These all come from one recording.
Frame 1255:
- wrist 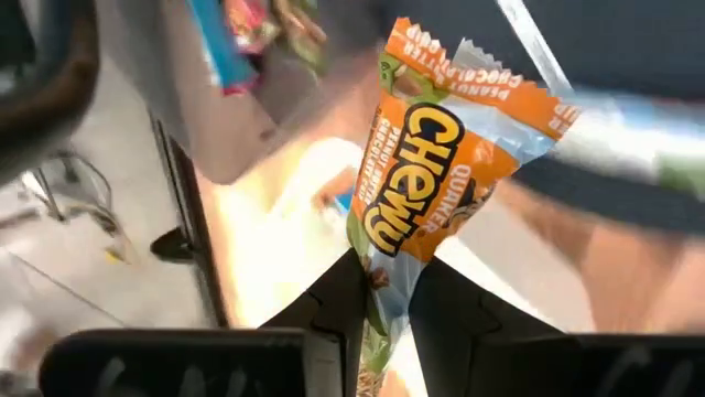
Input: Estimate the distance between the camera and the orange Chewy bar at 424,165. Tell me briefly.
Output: Estimated at 71 mm.
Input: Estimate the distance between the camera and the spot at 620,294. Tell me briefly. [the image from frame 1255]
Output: It's 215 mm away.
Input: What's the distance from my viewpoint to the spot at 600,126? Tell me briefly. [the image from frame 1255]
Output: Looks like 168 mm.
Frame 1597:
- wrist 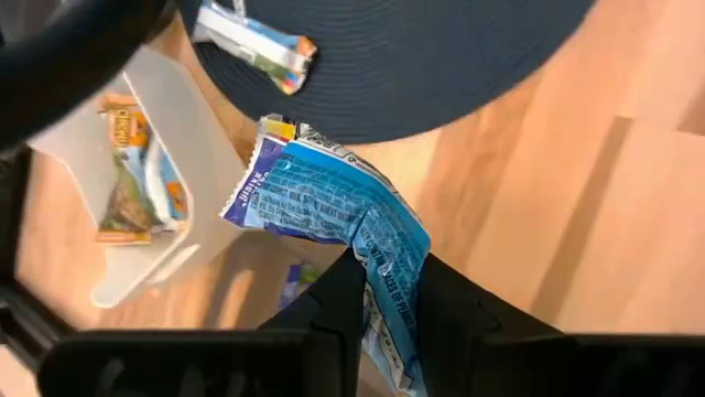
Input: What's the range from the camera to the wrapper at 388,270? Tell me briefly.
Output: The camera is 89 mm from the wrapper at 388,270.
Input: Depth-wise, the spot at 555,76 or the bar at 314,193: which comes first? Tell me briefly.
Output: Going with the bar at 314,193.
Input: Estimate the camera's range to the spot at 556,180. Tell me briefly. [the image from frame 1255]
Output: It's 205 mm away.
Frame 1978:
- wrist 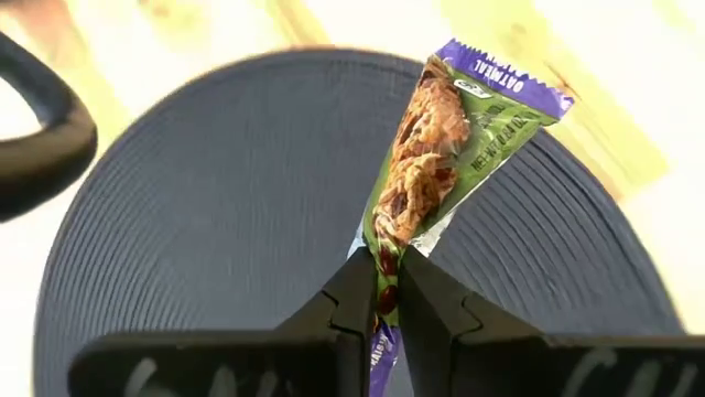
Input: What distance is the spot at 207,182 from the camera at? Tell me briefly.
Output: I'd estimate 202 mm.
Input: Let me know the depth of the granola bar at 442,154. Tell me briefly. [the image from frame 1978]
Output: Somewhere near 106 mm.
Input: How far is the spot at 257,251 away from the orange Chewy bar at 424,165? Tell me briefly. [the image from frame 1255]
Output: The distance is about 334 mm.
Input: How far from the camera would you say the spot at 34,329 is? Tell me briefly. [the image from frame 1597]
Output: The depth is 429 mm.
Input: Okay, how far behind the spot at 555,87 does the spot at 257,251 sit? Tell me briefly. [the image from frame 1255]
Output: That's about 194 mm.
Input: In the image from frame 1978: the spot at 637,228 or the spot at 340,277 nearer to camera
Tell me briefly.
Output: The spot at 340,277, by the look of it.
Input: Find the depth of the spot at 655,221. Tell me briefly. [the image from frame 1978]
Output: Looks like 151 mm.
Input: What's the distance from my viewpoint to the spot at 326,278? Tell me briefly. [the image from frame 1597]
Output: Approximately 81 mm.
